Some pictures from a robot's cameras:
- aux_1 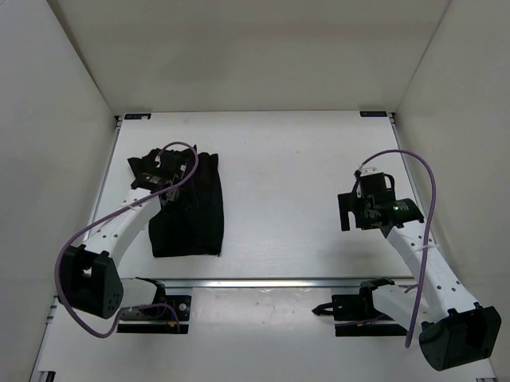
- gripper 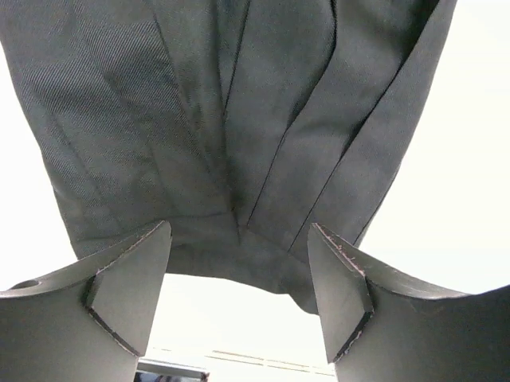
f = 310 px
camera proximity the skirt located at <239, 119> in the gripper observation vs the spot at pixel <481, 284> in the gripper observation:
the skirt located at <239, 119> in the gripper observation
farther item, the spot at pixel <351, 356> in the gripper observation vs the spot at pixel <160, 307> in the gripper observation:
the spot at pixel <160, 307> in the gripper observation
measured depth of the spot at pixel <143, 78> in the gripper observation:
171 mm
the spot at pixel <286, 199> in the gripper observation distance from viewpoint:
234 mm
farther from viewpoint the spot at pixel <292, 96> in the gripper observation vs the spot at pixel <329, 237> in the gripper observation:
the spot at pixel <292, 96> in the gripper observation
